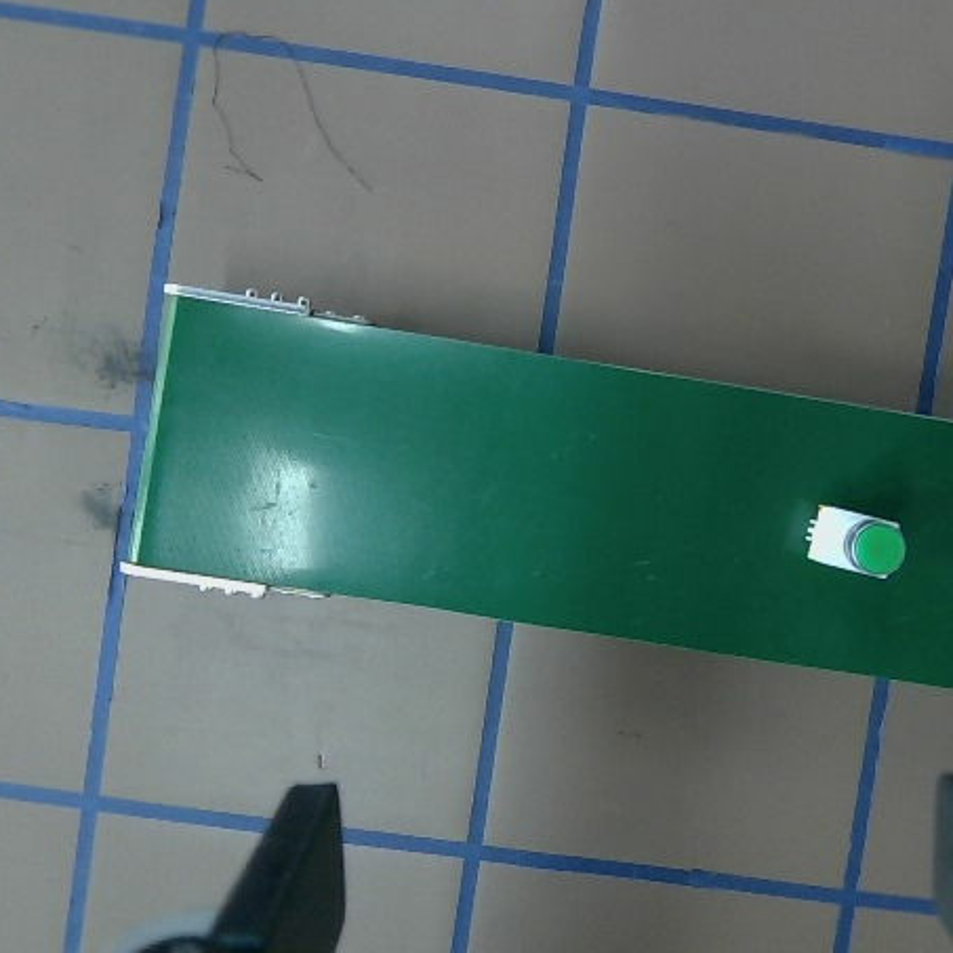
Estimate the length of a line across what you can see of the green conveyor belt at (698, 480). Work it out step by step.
Physical size ≈ 14.6 cm
Endpoints: (674, 644), (713, 384)
Size in pixels = √((713 - 674)² + (644 - 384)²) = 263 px
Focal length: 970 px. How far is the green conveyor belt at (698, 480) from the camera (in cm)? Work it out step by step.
Depth = focal length × physical size / size in pixels = 970 × 14.6 / 263 = 53.8 cm
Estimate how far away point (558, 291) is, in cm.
60.8
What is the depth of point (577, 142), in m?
0.606
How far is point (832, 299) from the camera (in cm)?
61.2
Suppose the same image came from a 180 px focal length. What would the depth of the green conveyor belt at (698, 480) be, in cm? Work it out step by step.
Depth = focal length × physical size / size in pixels = 180 × 14.6 / 263 = 10.0 cm
